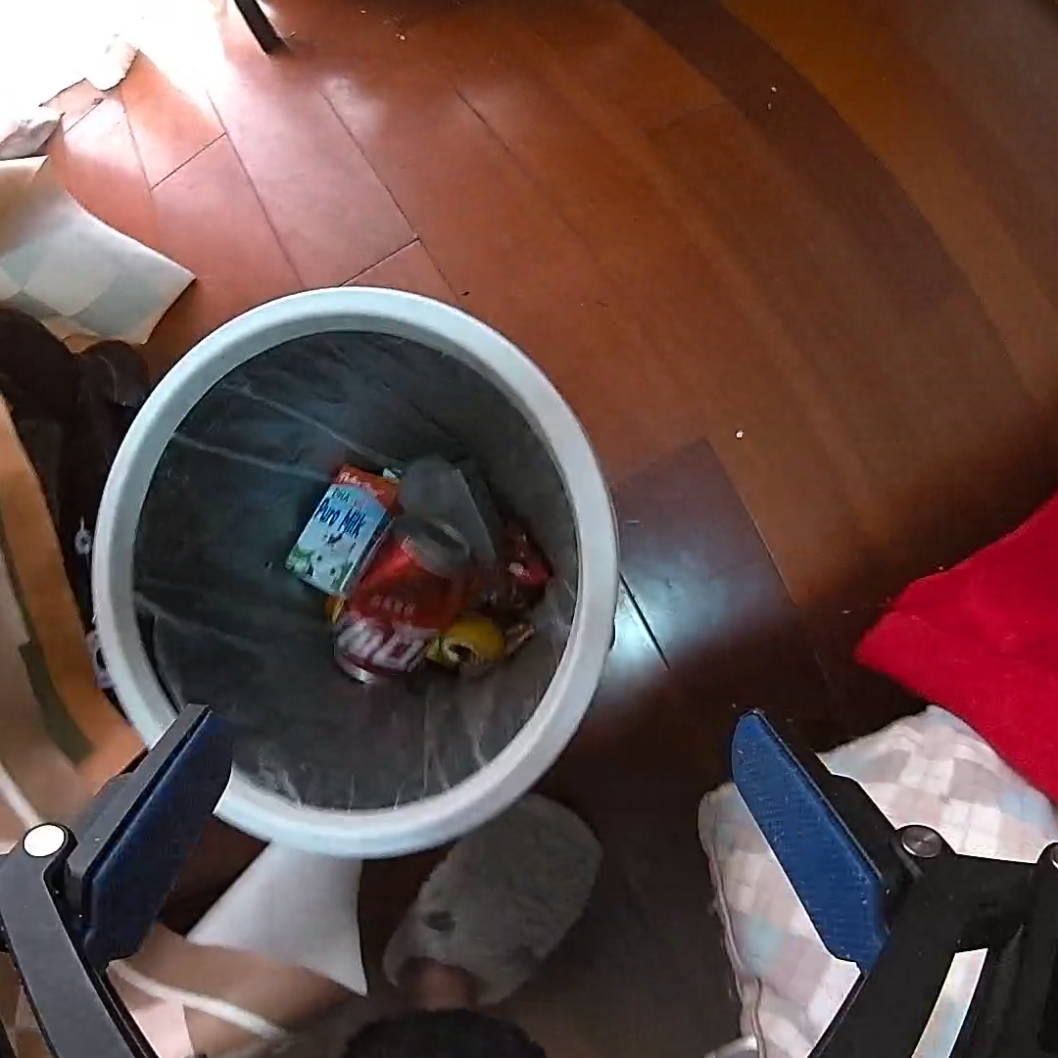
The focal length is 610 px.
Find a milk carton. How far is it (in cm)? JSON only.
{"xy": [338, 534], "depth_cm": 41.7}
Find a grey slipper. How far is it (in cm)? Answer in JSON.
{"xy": [496, 891], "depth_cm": 43.0}
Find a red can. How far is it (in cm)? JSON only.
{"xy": [387, 623], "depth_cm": 38.9}
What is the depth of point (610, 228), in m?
0.497
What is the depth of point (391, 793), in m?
0.266
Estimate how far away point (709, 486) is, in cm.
48.1
